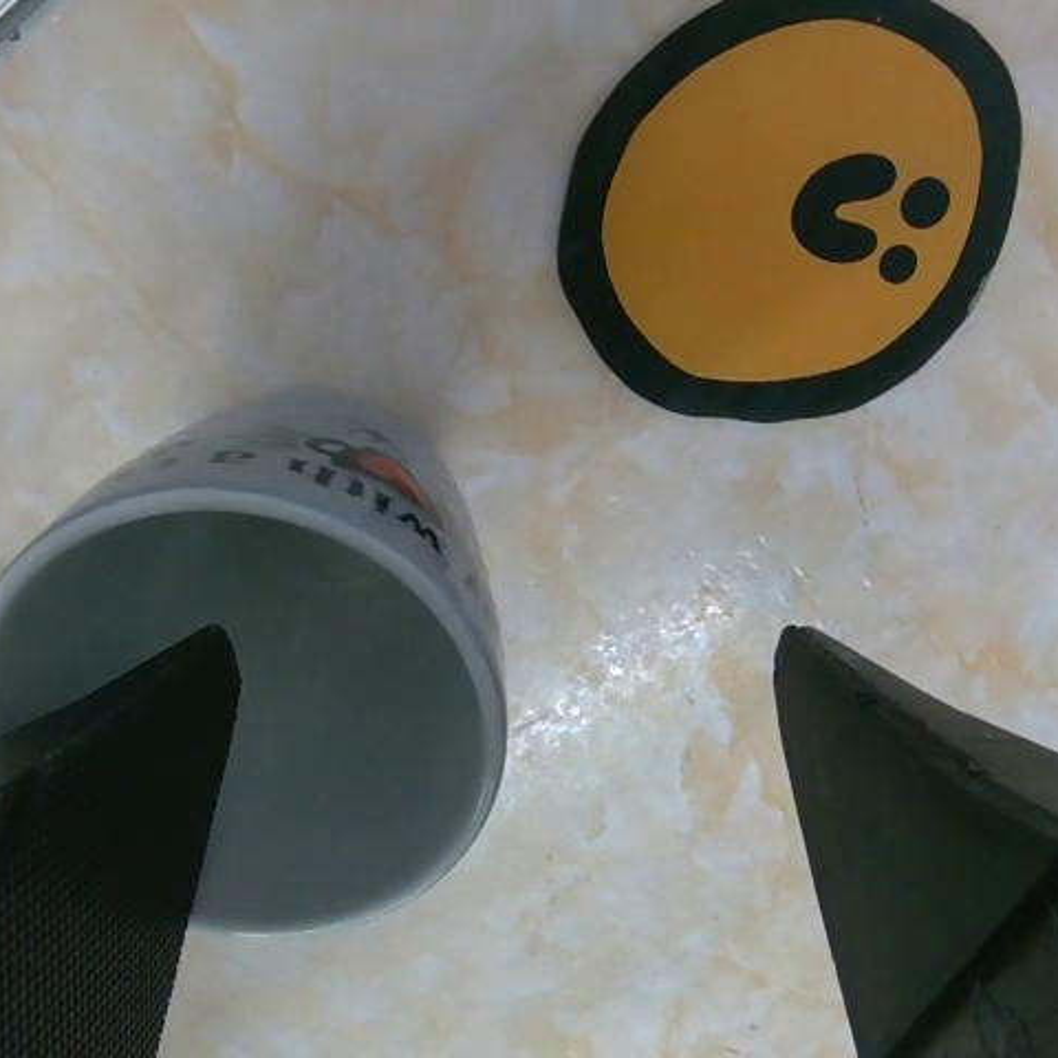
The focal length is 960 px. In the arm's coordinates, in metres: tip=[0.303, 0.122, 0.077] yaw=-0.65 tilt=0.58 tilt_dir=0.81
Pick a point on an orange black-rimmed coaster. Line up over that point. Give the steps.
Orange black-rimmed coaster: at (796, 159)
Going straight down, the gripper lands at: (505, 652)
Error right in the picture ≈ 0.060 m
Error up in the picture ≈ 0.077 m
Picture right, in the arm's axes = (cos(yaw), sin(yaw)) = (cos(-0.65), sin(-0.65)) = (0.796, -0.605)
Picture up, in the arm's axes = (-sin(yaw), cos(yaw)) = (0.605, 0.796)
Move = error right × picture right + error up × picture up = 0.060 × (0.796, -0.605) + 0.077 × (0.605, 0.796) = (0.094, 0.025) m
Goal = tip + move = (0.303, 0.122) + (0.094, 0.025) = (0.397, 0.147) m
Length of the move = √(0.094² + 0.025²) = 0.097 m
Lined up before moving (within 0.02 m)? 0.097 ≥ 0.02, so no
